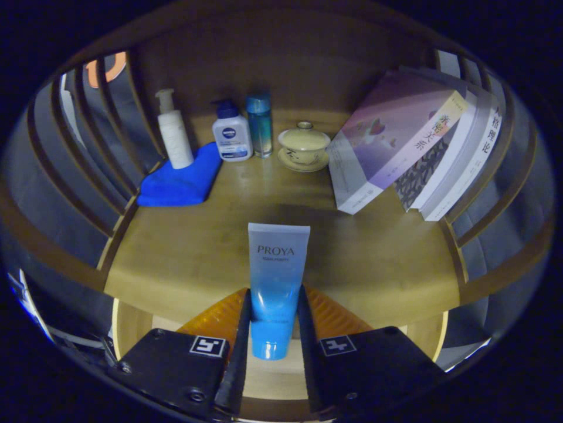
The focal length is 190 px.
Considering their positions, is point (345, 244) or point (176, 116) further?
point (176, 116)

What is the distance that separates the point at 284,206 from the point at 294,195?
27 mm

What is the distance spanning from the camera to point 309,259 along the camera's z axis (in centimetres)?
20.3

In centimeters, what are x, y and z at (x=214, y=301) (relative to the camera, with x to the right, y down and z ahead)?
(-7.0, 10.9, 16.9)

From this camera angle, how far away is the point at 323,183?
28.1 centimetres

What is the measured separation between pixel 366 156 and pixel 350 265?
14.9 centimetres

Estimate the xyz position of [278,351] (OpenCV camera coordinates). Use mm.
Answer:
(-1, 129, 111)

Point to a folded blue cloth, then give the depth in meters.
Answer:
(182, 179), 0.267 meters

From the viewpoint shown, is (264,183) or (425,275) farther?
(264,183)

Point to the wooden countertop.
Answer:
[178,259]

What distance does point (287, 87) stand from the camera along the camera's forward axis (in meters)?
0.237

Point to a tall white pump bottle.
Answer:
[174,133]

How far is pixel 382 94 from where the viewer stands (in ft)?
0.609

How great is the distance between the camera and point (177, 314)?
0.154 meters

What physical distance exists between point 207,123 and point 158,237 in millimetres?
240

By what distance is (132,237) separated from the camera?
0.711 ft

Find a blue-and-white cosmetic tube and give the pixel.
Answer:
(277, 276)

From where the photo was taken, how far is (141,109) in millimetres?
216

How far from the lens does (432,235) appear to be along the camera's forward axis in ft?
0.697

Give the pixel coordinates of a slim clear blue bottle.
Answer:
(260, 123)

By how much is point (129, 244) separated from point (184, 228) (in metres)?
0.101

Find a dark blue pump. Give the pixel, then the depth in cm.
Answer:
(227, 111), 23.8 cm

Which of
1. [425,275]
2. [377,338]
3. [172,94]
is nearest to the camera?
[377,338]
